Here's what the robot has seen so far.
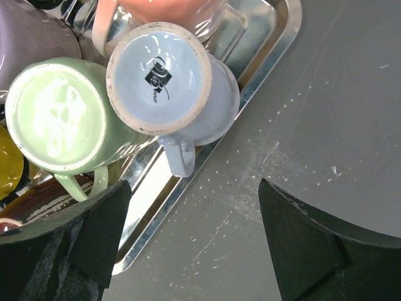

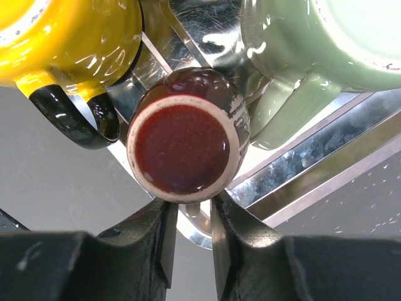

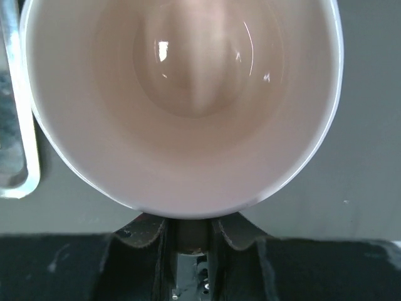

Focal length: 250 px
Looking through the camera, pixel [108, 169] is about 9.3 centimeters away.
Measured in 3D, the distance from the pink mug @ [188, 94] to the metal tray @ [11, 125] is 16.2 centimeters.
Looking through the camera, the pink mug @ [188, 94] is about 18.5 centimeters away.
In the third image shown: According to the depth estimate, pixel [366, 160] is 23.7 centimeters from the camera.
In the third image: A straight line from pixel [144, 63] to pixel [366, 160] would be 22.3 centimeters long.
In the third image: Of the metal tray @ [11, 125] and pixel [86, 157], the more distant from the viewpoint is the metal tray @ [11, 125].
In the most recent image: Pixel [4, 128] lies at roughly 21.7 centimeters from the camera.
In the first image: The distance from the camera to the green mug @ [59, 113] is 16.4 centimeters.
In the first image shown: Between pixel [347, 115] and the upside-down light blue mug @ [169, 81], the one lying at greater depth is pixel [347, 115].
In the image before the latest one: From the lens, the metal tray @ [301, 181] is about 18.0 centimeters away.
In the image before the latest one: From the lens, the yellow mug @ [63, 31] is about 8.1 centimeters away.
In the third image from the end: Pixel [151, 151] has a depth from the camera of 25.4 centimeters.
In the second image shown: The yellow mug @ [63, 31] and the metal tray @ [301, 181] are 16.7 centimeters apart.
